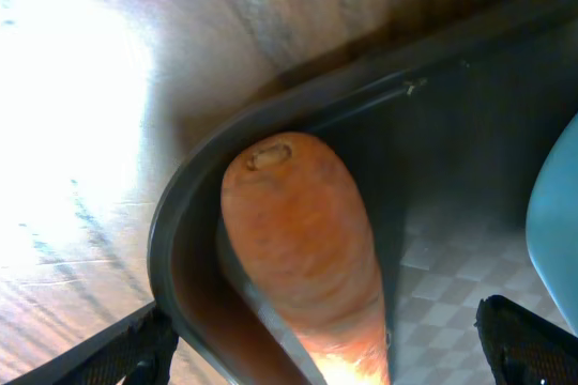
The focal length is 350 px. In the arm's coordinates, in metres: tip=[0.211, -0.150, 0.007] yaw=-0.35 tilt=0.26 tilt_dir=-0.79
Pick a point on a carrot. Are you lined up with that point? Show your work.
Carrot: at (300, 251)
Spot straight below the gripper: (313, 270)
Gap right in the picture: about -0.007 m
Gap up in the picture: about 0.027 m
Picture right, in the arm's axes = (cos(yaw), sin(yaw)) = (cos(-0.35), sin(-0.35)) = (0.939, -0.343)
Picture up, in the arm's axes = (-sin(yaw), cos(yaw)) = (0.343, 0.939)
Move = gap right * picture right + gap up * picture up = -0.007 * (0.939, -0.343) + 0.027 * (0.343, 0.939) = (0.003, 0.028) m
Goal = tip + move = (0.211, -0.150) + (0.003, 0.028) = (0.214, -0.122) m
Distance to move = sqrt(0.003^2 + 0.028^2) = 0.028 m
Lined up (within 0.02 m)? 0.028 >= 0.02, so no
